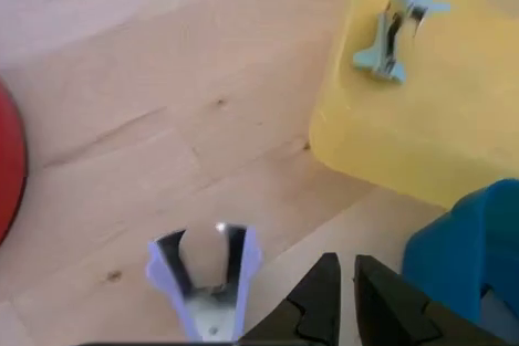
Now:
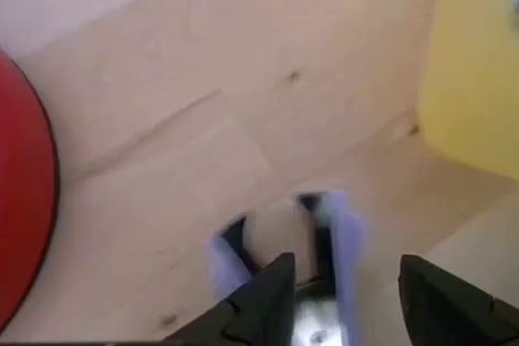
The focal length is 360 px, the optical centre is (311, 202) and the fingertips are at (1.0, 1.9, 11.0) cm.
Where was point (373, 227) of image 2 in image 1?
[271, 214]
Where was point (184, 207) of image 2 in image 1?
[130, 192]
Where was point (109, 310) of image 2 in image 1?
[65, 266]
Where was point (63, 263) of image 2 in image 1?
[27, 230]
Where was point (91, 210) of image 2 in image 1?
[53, 191]
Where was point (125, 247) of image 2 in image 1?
[80, 219]
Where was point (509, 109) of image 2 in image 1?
[372, 138]
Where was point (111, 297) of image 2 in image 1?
[67, 257]
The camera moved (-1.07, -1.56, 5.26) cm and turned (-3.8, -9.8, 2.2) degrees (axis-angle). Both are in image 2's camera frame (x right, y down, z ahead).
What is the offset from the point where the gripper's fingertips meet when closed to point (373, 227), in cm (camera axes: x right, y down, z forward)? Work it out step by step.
Match in image 1: (271, 214)
Lens distortion: small
Corrected for the turn = (271, 214) rotated by (3.8, 9.8, -2.2) degrees = (333, 190)
Disparity in x = 333 − 373 = -40 px
Pixels from centre = 333 − 311 = 22 px
Depth = (focal length × move right − pixels from centre × move ahead) / disparity = (360 × (-1.07) − 22 × 5.26) / (-40) = (-385.2 − 115.72) / (-40) = -500.92 / (-40) = 12.5 cm
Right of the camera = (x − centre x) × depth / focal length = (373 − 311) × 12.5 / 360 = 2.2 cm
Down from the camera = (y − centre y) × depth / focal length = (227 − 202) × 12.5 / 360 = 0.9 cm
From the fingertips = (right, down, depth) − fingertips = (2.2, 0.9, 12.5) − (1.0, 1.9, 11.0) = (1.2, -1.0, 1.5) cm
Between the fingers? no
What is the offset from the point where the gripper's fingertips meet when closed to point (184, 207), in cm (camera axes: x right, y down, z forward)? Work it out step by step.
Match in image 1: (130, 192)
Lens distortion: small
Corrected for the turn = (130, 192) rotated by (3.8, 9.8, -2.2) degrees = (201, 175)
Disparity in y = 175 − 207 = -32 px
Pixels from centre = 175 − 202 = -27 px
Depth = (focal length × move down − pixels from centre × move ahead) / disparity = (360 × (-1.56) − (-27) × 5.26) / (-32) = (-561.6 − (-142.02)) / (-32) = -419.58 / (-32) = 13.1 cm
Right of the camera = (x − centre x) × depth / focal length = (184 − 311) × 13.1 / 360 = -4.6 cm
Down from the camera = (y − centre y) × depth / focal length = (207 − 202) × 13.1 / 360 = 0.2 cm
From the fingertips = (right, down, depth) − fingertips = (-4.6, 0.2, 13.1) − (1.0, 1.9, 11.0) = (-5.6, -1.7, 2.1) cm
Between the fingers? no
